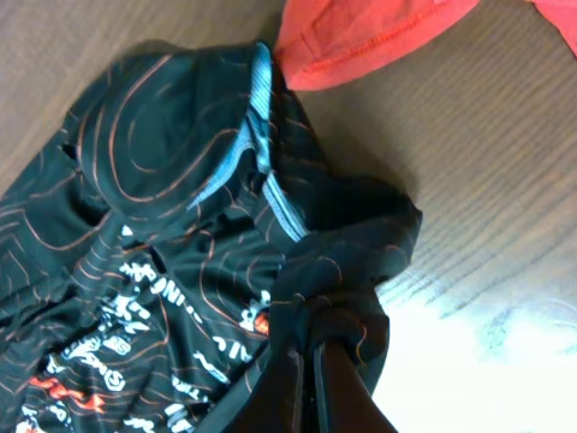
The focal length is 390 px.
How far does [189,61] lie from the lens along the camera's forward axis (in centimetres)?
24.9

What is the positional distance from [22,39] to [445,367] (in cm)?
37.8

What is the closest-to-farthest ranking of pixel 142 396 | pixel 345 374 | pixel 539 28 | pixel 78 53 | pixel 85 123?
1. pixel 345 374
2. pixel 539 28
3. pixel 85 123
4. pixel 78 53
5. pixel 142 396

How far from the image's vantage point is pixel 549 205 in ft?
0.707

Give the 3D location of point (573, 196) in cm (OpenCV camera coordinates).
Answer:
(16.2, -1.1, 21.1)

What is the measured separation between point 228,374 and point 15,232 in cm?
19.7

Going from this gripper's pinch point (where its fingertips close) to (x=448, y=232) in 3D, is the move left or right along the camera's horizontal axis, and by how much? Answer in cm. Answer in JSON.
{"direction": "right", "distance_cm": 9.3}

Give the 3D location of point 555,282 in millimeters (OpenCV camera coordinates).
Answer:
(158, 39, 221)

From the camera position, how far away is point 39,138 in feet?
0.999

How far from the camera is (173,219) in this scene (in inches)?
10.02

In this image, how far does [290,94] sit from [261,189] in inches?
2.40

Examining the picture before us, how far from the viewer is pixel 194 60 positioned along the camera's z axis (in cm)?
25.0

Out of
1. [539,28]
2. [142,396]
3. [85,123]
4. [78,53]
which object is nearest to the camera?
[539,28]

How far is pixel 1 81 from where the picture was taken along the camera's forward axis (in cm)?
30.5

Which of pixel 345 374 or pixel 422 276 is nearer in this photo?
pixel 345 374

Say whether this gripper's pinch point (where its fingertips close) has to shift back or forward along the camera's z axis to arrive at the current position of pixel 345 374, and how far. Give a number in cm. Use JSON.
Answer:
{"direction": "back", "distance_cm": 2.6}

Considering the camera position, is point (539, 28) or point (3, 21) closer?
point (539, 28)

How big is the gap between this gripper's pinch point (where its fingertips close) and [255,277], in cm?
16.5

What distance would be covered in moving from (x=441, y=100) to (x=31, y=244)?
0.307 m

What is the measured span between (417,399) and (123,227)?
230 mm

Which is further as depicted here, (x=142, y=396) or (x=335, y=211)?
(x=142, y=396)

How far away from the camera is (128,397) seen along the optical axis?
0.312 m

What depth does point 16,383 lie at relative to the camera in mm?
339

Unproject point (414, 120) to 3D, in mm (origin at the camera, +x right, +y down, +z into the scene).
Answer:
(75, -57, 229)

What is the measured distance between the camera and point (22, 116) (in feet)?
1.002

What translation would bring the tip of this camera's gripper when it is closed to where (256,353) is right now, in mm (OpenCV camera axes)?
(-26, 60, 176)

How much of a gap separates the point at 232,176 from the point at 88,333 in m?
0.175
